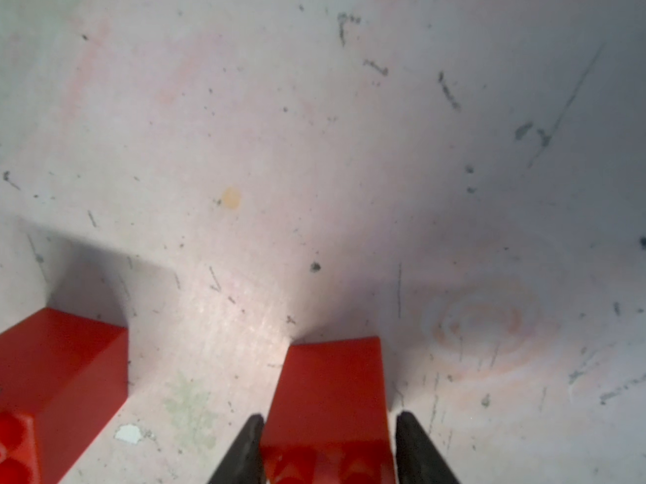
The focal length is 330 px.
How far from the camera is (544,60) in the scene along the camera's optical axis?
0.085m

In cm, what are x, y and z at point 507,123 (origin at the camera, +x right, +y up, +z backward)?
(5.0, 3.0, -9.0)

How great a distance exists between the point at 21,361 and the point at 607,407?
0.617 ft

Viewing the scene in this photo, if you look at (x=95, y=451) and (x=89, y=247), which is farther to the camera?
(x=95, y=451)

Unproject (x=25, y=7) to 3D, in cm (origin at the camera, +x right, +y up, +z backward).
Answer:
(-8.4, 6.2, -9.3)

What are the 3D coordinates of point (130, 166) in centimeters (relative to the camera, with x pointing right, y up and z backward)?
(-6.1, 2.2, -10.4)

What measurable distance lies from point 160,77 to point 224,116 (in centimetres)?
2.1

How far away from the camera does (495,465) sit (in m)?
0.126

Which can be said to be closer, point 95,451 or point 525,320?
point 525,320

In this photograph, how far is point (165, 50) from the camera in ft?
0.306

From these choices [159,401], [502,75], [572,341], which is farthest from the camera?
[159,401]

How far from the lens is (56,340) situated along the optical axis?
0.110m

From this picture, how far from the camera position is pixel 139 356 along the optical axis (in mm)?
126

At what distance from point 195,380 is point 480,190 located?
11.7 centimetres

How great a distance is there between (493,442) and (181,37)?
6.35 inches

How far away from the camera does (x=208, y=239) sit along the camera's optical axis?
0.109 m

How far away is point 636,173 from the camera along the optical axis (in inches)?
3.56

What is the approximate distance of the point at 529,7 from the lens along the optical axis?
0.082m

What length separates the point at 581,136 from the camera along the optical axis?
0.089m

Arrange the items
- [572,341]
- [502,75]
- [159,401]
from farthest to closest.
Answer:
[159,401] > [572,341] > [502,75]

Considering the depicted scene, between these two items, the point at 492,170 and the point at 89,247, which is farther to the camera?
the point at 89,247

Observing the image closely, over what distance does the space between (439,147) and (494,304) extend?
0.050m

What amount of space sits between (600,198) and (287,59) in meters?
0.095
